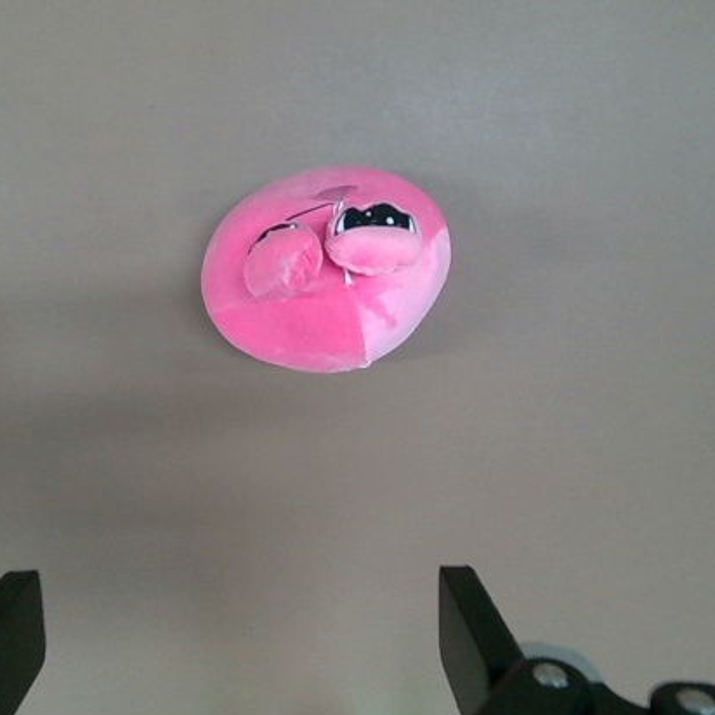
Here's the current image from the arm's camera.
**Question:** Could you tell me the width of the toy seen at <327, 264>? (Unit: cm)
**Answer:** 17.7 centimetres

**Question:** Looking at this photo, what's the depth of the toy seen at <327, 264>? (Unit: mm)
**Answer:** 422 millimetres

